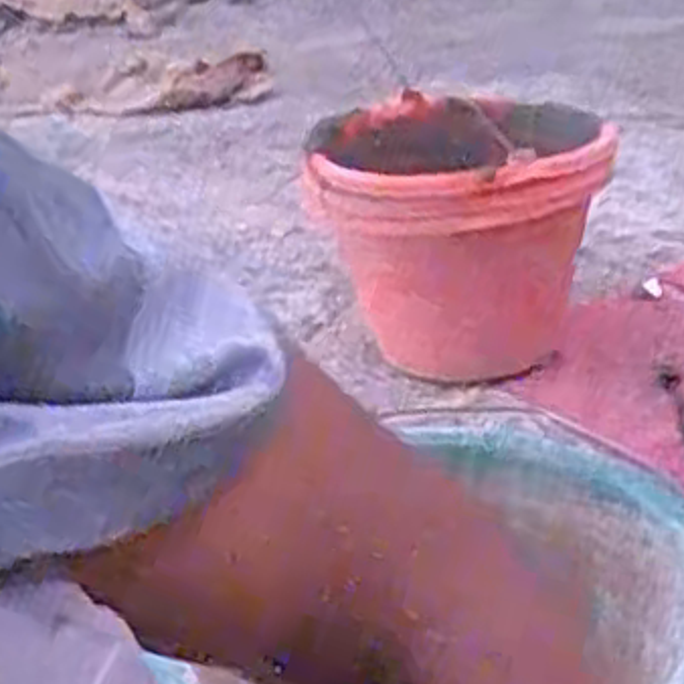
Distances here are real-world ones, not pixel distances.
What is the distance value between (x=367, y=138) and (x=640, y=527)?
54.5 cm

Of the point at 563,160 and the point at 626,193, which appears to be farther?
the point at 626,193

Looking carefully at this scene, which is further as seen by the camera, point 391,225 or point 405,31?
point 405,31

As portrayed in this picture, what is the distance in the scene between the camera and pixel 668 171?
1305 mm

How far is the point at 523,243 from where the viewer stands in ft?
2.994

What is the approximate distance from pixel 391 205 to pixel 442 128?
120 mm

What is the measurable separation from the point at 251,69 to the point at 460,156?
21.38 inches

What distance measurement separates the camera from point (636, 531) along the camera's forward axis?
609mm

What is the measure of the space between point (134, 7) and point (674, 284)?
3.162 ft

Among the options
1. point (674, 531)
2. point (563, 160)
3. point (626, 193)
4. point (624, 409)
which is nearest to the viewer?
point (674, 531)

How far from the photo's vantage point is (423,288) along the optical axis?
0.927 m

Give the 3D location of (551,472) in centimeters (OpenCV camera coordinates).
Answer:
(10.9, 6.8, 64.3)

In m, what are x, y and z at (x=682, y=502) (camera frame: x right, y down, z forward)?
(0.166, 0.078, 0.595)

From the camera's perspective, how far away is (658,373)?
0.981 meters

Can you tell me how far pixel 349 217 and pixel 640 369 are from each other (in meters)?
0.288

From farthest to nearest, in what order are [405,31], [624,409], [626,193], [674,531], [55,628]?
[405,31], [626,193], [624,409], [674,531], [55,628]

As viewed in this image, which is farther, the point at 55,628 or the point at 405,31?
the point at 405,31

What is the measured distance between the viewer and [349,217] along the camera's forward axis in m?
0.911

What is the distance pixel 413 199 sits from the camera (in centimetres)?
87.7

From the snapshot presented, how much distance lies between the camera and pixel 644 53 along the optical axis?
1802mm

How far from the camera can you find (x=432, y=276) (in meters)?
0.917

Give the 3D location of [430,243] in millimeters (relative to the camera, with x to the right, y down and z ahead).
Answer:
(64, -71, 898)

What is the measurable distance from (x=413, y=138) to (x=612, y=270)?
0.276m
